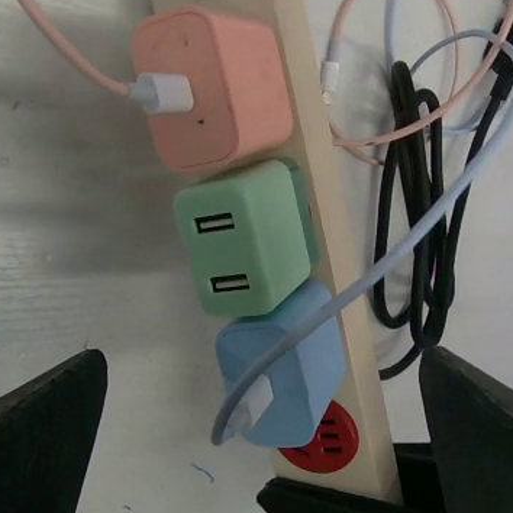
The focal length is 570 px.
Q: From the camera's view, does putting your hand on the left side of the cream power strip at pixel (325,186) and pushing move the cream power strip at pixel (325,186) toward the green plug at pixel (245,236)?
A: no
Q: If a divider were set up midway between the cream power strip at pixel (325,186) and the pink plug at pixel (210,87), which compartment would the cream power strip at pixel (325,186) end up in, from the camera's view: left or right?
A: right
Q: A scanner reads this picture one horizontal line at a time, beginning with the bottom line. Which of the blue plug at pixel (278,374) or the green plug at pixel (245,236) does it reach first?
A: the blue plug
